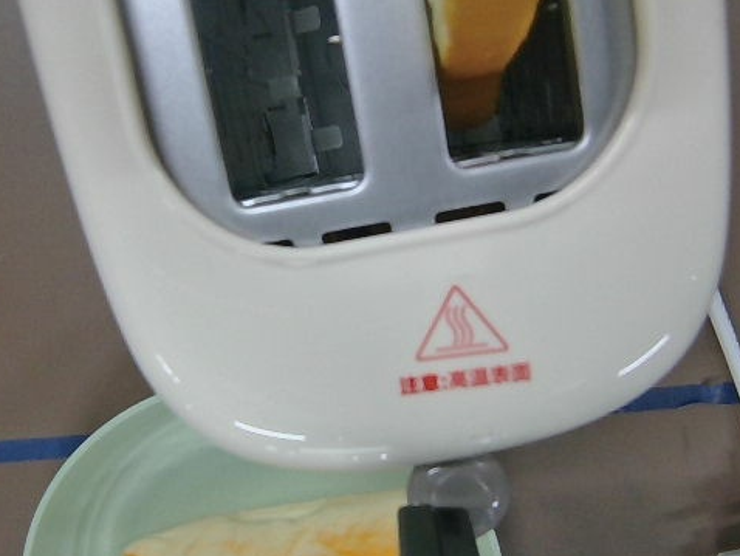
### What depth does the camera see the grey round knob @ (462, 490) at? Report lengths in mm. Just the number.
167

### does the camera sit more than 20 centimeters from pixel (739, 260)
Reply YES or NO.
YES

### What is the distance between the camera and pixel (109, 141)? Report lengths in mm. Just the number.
132

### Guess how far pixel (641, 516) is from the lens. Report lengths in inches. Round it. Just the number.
12

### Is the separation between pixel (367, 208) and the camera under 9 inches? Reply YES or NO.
YES

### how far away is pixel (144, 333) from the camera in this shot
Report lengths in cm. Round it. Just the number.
14

